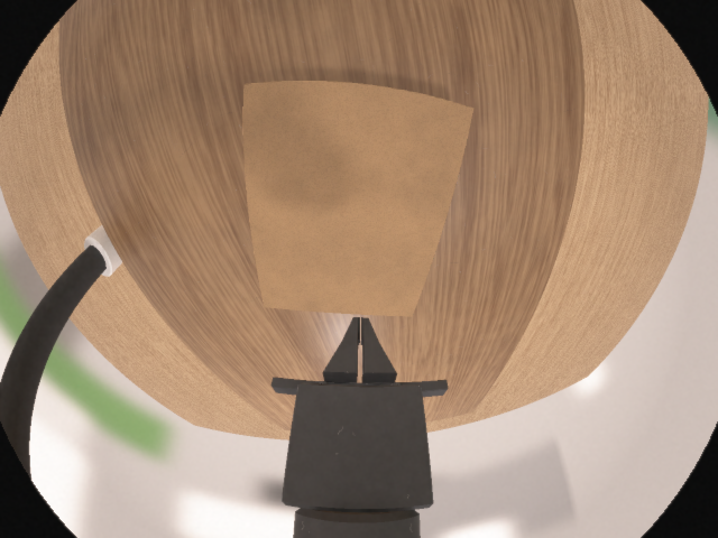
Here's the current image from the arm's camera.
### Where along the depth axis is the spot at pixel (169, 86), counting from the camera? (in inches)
It's 6.1 in away.

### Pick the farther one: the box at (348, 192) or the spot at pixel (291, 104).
The box at (348, 192) is deeper.

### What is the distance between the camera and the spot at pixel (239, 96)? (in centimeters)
Around 18.1 cm.

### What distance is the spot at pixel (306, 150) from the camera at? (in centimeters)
17.8 cm from the camera.

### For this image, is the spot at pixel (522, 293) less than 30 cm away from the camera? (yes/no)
No.

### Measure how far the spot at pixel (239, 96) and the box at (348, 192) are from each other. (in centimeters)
Estimated: 15.6 cm.

